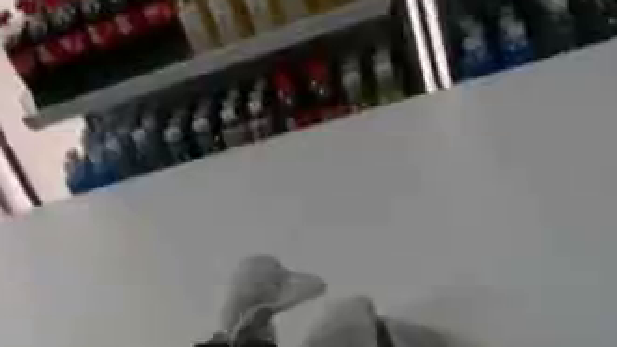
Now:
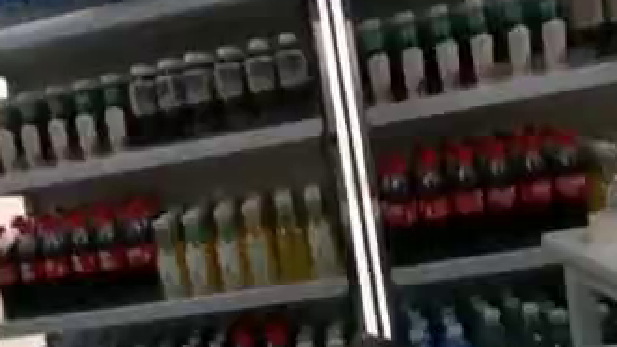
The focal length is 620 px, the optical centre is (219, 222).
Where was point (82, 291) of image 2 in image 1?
[107, 64]
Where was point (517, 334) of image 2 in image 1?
[588, 20]
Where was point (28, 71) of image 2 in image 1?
out of view
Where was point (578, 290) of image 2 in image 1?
out of view
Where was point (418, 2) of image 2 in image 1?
out of view
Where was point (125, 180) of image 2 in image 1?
out of view
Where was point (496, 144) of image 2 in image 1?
out of view
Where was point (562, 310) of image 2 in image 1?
out of view
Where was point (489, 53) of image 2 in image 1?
out of view
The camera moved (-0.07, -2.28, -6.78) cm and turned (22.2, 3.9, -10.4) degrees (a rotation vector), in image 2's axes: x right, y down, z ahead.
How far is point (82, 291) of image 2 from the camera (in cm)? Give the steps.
Same point in image 1: (107, 64)
Lens distortion: small
Corrected for the turn = (107, 64) rotated by (-22.2, -3.9, 10.4) degrees = (75, 285)
Shift in x = 75 - 82 = -7 px, too small to triangulate
Estimated depth ~ 153.9 cm
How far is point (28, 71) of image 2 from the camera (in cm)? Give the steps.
Same point in image 1: out of view, so can't triangulate
Estimated depth ~ 176.7 cm
